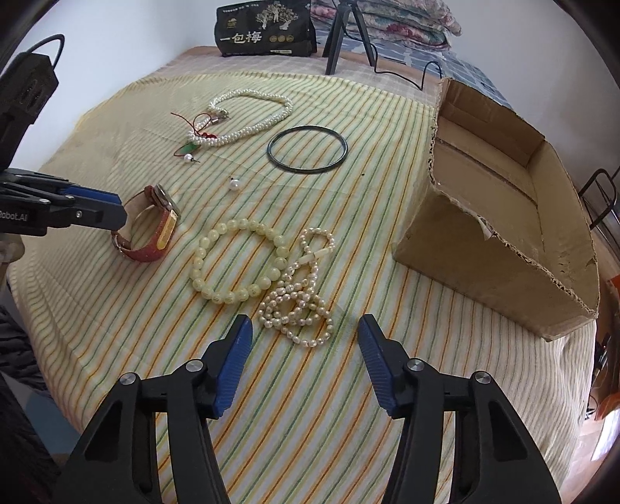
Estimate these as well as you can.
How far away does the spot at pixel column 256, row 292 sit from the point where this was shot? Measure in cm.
13.2
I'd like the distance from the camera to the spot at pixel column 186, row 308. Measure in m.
0.127
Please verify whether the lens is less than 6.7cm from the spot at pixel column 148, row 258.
no
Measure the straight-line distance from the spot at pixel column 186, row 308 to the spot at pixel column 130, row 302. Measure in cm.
4.6
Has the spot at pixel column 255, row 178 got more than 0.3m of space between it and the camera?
no
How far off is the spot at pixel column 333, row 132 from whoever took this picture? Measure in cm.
20.1
